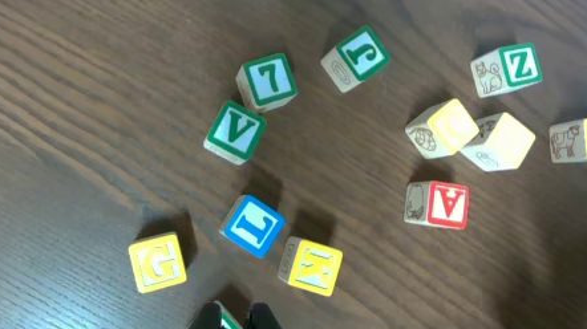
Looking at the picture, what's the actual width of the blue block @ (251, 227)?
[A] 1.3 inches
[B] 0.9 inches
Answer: [A]
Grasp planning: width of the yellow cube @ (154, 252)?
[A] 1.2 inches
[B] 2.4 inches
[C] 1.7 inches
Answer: [A]
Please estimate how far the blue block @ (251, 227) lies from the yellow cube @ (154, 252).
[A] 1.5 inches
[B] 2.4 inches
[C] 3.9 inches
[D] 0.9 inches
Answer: [B]
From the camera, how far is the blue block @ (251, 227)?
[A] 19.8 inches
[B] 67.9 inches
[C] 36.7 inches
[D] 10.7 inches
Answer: [D]
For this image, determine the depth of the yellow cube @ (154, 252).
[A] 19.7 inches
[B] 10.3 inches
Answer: [B]
